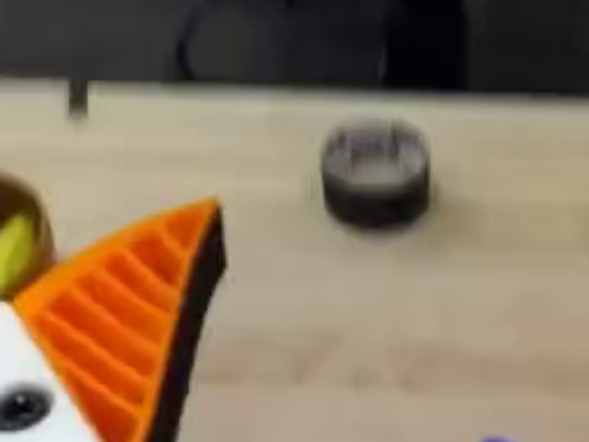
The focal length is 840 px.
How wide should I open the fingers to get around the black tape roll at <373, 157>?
Just about 3.1 in.
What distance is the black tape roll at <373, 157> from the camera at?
That's 25.9 in.
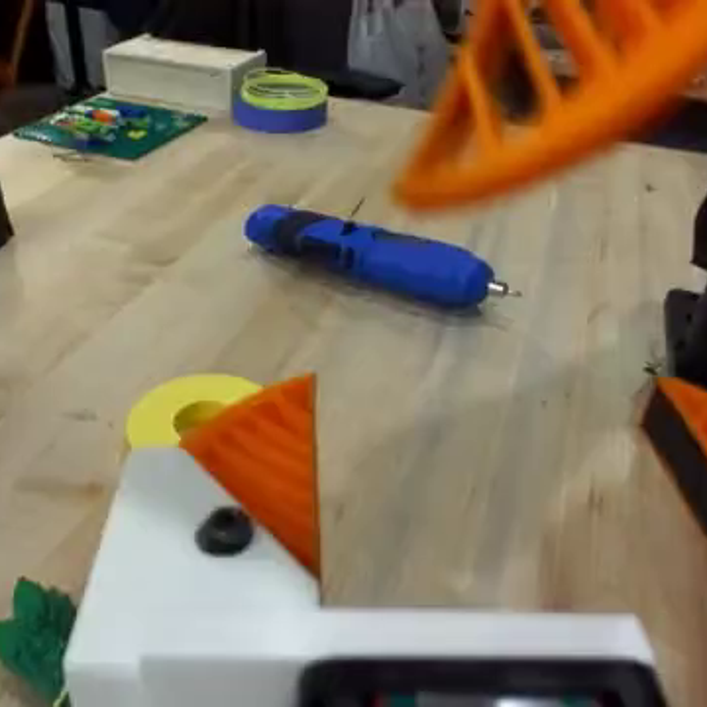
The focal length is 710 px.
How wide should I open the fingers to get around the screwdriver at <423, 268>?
Just about 1.6 in.
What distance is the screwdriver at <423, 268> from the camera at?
That's 20.7 in.
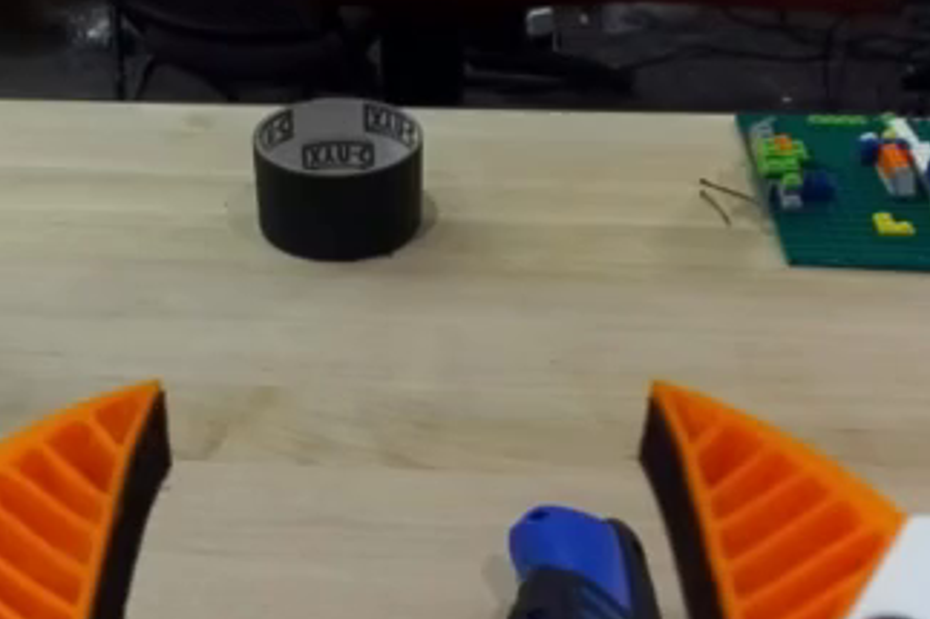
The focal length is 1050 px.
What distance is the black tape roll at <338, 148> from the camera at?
That's 21.2 in.
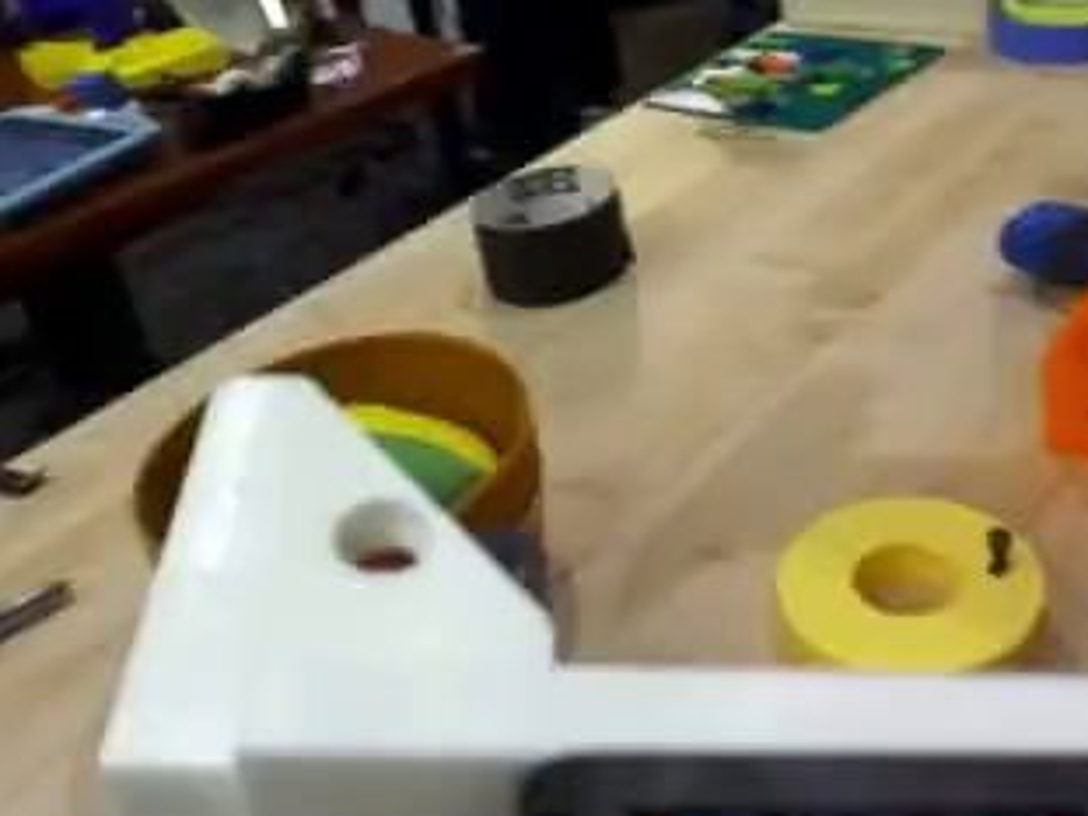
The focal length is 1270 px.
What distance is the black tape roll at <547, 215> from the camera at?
That's 27.5 in.
